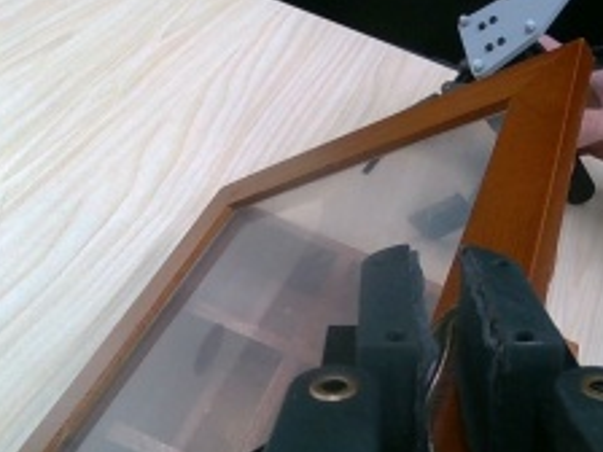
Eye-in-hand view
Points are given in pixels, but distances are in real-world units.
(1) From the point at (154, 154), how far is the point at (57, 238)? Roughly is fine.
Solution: 0.09 m
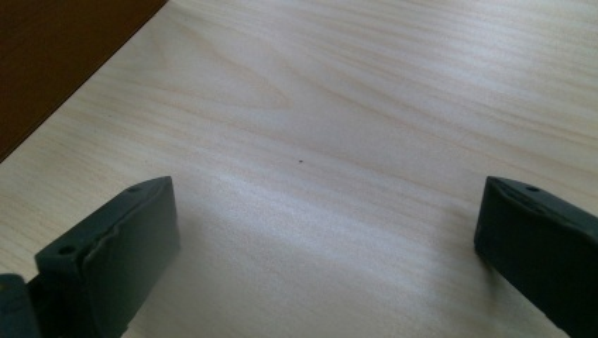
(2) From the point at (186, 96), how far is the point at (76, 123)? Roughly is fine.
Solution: 0.05 m
